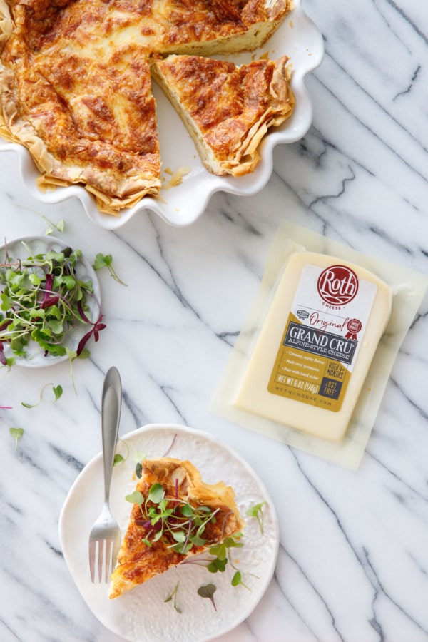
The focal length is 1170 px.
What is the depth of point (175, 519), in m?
0.842
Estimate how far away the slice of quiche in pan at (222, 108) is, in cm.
84.5
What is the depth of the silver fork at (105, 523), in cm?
86.0
